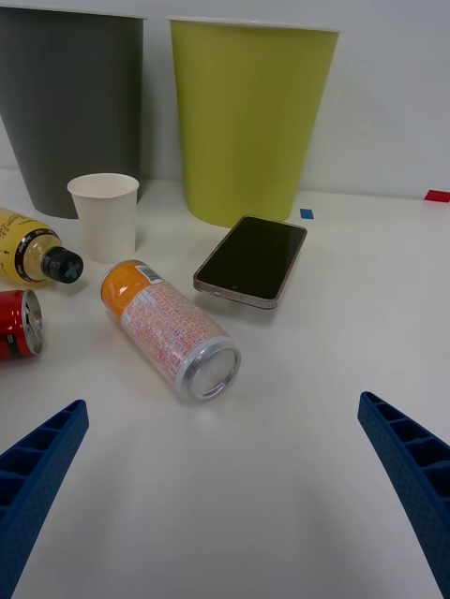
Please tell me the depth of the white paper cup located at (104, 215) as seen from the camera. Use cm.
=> 37.1 cm.
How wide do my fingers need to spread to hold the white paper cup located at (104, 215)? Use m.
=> 0.059 m.
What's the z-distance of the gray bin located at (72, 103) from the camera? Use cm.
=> 41.4 cm.
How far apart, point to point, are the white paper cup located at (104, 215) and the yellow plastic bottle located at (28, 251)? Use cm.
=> 7.9 cm.
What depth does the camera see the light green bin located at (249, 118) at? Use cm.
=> 41.1 cm.
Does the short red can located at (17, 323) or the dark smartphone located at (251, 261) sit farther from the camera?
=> The dark smartphone.
